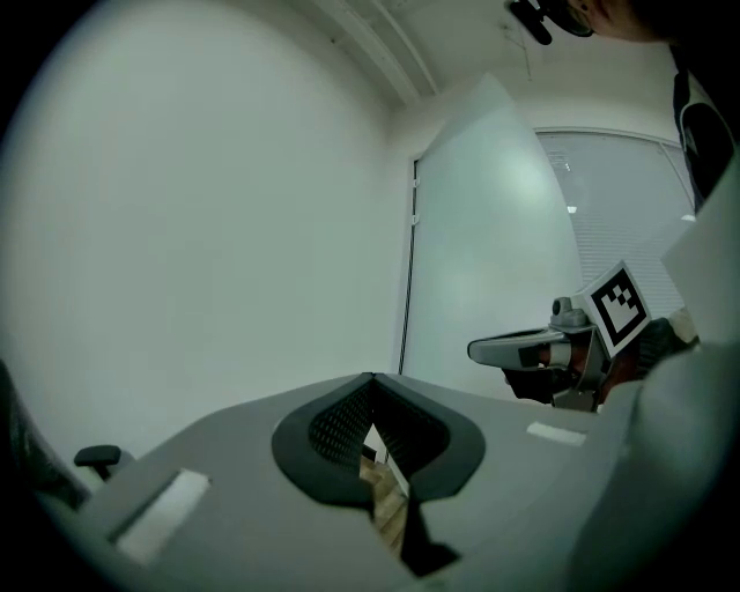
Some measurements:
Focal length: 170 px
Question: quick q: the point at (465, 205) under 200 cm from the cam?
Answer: yes

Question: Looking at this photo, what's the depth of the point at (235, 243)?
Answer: 50.7 cm

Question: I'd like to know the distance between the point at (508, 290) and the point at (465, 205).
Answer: 56.0 cm

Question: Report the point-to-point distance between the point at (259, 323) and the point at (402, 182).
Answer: 127.2 cm

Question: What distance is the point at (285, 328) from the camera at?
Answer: 67.8 cm

